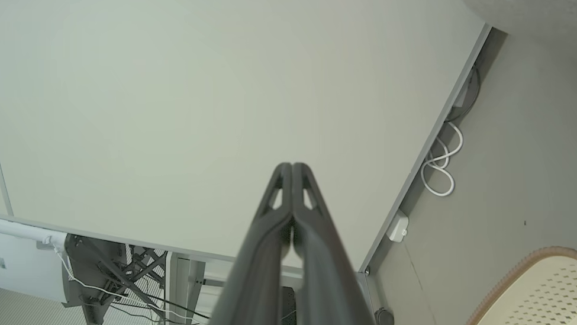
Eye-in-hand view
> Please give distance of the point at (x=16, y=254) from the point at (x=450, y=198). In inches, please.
58.6
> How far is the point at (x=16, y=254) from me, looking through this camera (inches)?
41.5
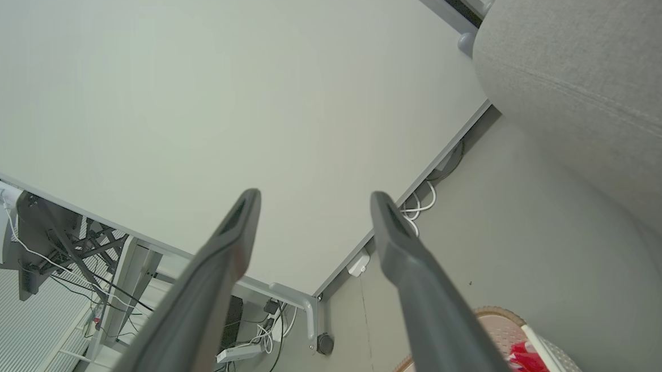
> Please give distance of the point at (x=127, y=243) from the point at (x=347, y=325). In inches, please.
31.4
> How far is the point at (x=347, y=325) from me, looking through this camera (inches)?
36.6
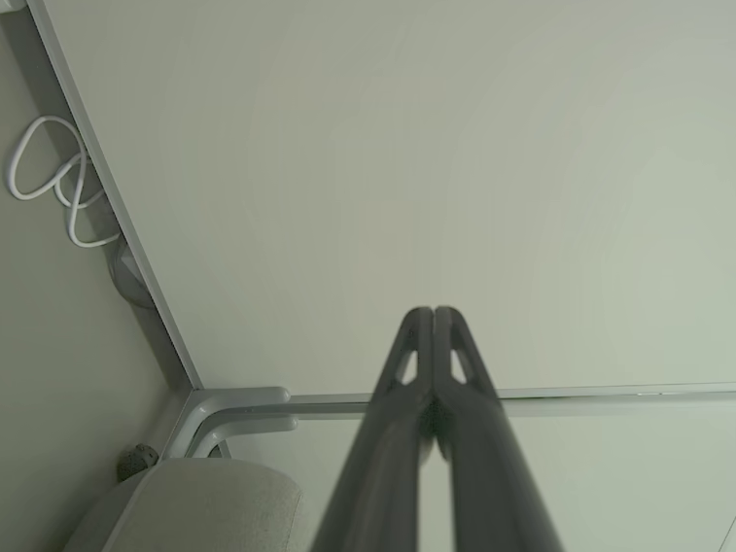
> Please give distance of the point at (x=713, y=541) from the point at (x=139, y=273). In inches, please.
57.0
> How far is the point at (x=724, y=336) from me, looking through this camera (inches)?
29.8
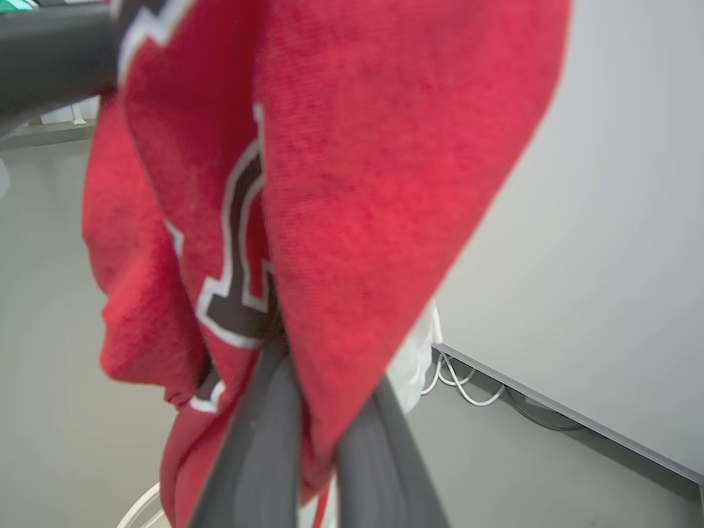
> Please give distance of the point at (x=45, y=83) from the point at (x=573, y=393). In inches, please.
30.9
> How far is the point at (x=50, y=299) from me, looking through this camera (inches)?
31.0
